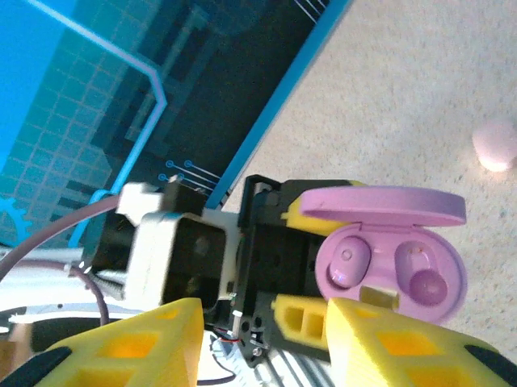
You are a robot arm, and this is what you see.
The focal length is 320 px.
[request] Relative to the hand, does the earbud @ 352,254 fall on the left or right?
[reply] Right, as far as I can tell.
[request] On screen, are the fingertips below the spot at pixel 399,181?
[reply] Yes.
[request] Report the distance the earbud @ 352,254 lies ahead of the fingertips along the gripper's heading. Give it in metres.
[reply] 0.042 metres ahead.
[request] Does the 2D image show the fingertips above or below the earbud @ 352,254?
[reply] In the 2D image, the fingertips are below the earbud @ 352,254.
